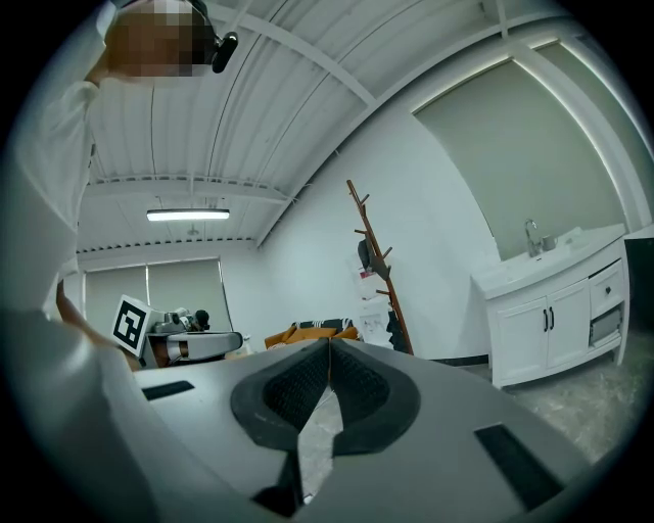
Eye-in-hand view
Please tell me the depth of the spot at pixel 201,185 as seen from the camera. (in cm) 162.7 centimetres
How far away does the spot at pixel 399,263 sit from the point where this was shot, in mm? 1411 millimetres
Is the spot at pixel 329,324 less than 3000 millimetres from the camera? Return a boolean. true
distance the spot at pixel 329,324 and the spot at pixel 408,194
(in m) 1.881 metres
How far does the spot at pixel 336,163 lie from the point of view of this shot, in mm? 1884 millimetres
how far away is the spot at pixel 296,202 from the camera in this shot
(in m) 2.607 metres
